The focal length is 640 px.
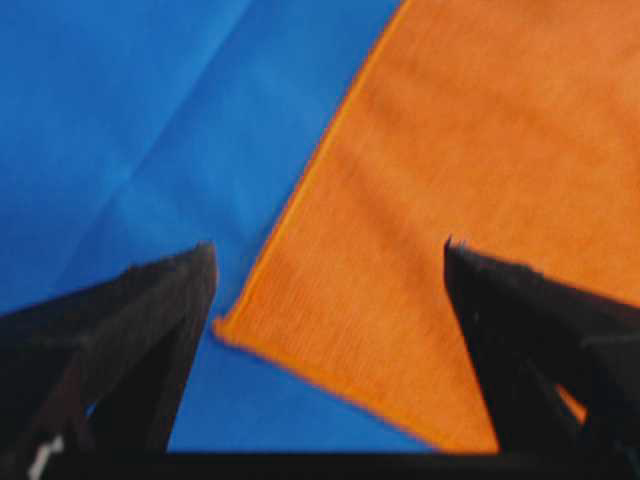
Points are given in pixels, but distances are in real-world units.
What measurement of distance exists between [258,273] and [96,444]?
0.151m

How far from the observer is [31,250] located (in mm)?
243

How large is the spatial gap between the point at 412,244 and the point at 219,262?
0.259 ft

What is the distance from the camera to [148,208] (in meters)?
0.254

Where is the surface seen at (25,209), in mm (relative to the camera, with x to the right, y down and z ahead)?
(-111, -10, 248)

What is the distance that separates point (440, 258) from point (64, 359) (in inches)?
7.61

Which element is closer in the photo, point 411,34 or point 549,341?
point 549,341

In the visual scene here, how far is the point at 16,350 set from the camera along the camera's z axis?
9.2cm

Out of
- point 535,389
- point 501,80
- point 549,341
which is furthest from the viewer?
point 501,80

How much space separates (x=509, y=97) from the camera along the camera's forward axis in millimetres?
294

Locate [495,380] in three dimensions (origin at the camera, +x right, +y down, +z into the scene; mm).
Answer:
(39, 30, 132)

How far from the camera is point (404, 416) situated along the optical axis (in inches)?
9.32

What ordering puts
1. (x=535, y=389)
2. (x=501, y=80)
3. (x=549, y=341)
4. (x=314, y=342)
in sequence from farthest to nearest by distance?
(x=501, y=80)
(x=314, y=342)
(x=535, y=389)
(x=549, y=341)

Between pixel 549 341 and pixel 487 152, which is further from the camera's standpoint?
pixel 487 152

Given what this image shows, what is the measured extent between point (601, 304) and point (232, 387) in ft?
0.502

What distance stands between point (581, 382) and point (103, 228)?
0.654ft

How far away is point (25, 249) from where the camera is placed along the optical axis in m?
0.243

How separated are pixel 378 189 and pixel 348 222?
2.1cm

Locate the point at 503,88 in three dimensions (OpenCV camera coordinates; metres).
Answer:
(0.090, -0.069, 0.295)

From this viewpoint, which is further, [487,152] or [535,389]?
[487,152]

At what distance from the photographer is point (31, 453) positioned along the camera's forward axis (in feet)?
0.280

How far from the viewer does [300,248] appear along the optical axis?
255 mm

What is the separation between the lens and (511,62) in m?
0.300
